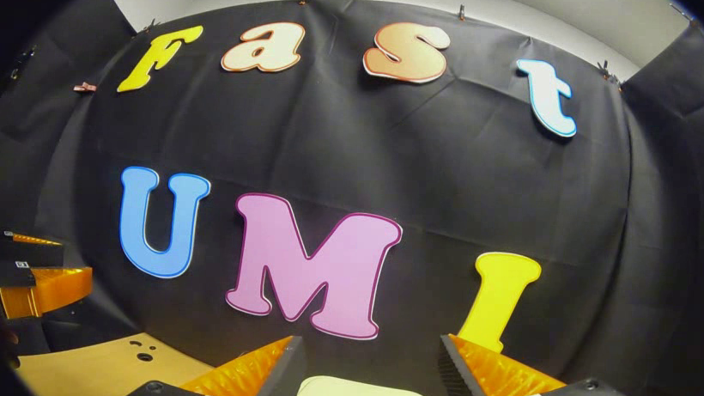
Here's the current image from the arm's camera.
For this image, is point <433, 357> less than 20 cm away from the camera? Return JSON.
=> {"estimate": false}
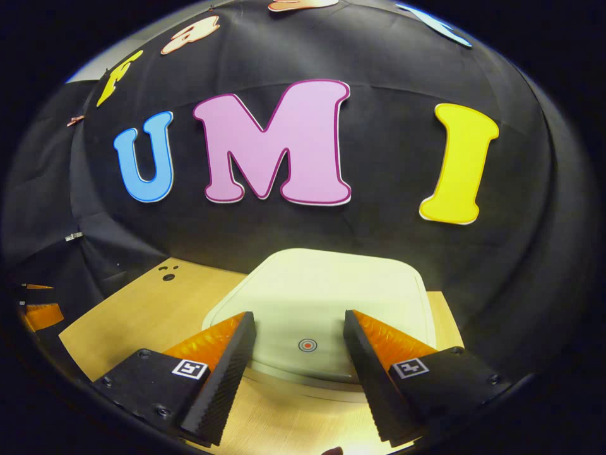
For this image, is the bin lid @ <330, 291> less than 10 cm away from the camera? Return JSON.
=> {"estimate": false}
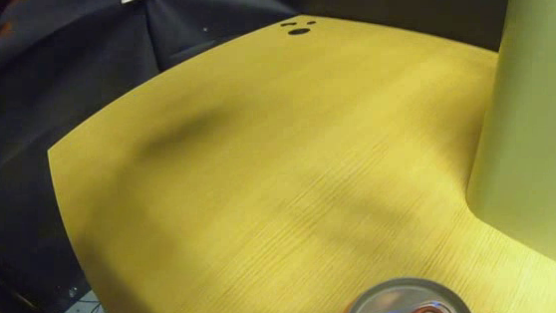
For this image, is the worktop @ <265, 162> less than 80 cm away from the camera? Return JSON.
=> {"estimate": true}
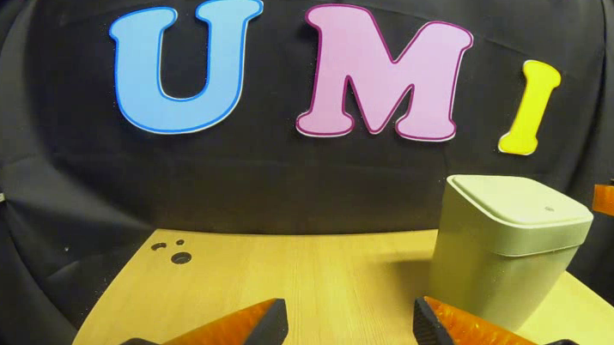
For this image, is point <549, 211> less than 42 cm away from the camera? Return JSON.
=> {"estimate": true}
